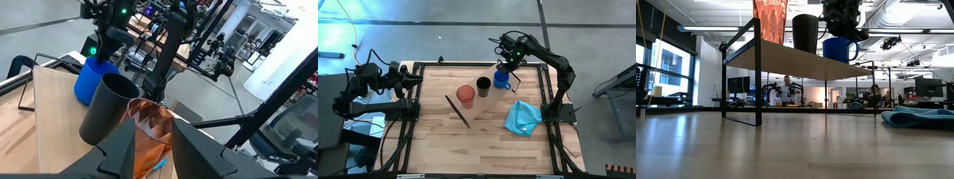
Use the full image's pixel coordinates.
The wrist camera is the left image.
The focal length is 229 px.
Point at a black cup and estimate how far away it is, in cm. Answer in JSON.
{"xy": [106, 109], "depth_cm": 39.4}
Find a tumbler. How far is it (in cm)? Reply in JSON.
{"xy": [152, 127], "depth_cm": 34.7}
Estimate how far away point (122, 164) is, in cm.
6.5
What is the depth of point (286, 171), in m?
0.850
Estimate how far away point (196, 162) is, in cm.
7.5
